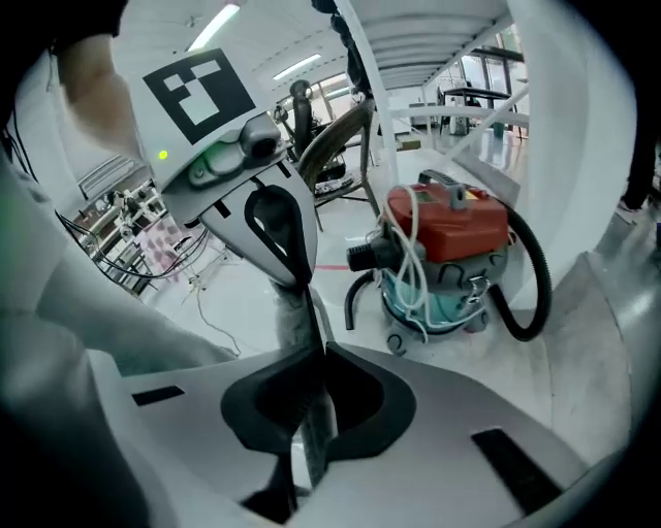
**Question:** Tell me the distance from the viewpoint to the spot at pixel (321, 253). [m] Answer in a sentence.
**Answer:** The spot at pixel (321, 253) sits 0.973 m from the camera.

**Question:** Is the spot at pixel (455, 224) located more distant from the camera compared to the spot at pixel (260, 333)? Write 1 for yes and 0 for no.
**Answer:** 0

**Question:** which of the spot at pixel (332, 180) and the spot at pixel (338, 240) does the camera see from farther away
Answer in a sentence.
**Answer:** When the spot at pixel (332, 180) and the spot at pixel (338, 240) are compared by camera distance, the farther is the spot at pixel (338, 240).

**Question:** Could you work out the distance between the spot at pixel (455, 224) and the spot at pixel (457, 188) in m? Answer in a sentence.
**Answer:** The segment joining the spot at pixel (455, 224) and the spot at pixel (457, 188) has a length of 0.061 m.

**Question:** Find the distance between the spot at pixel (457, 188) and the camera. [m] Answer in a sentence.
**Answer:** The camera depth at the spot at pixel (457, 188) is 0.203 m.

**Question:** distance the spot at pixel (397, 326) and the spot at pixel (260, 333)
[m] Answer in a sentence.
**Answer:** As the crow flies, the spot at pixel (397, 326) to the spot at pixel (260, 333) is 0.646 m.

**Question:** What's the depth of the spot at pixel (397, 326) in this frame in m? Answer in a sentence.
**Answer:** From the look of it, the spot at pixel (397, 326) is 0.431 m from the camera.

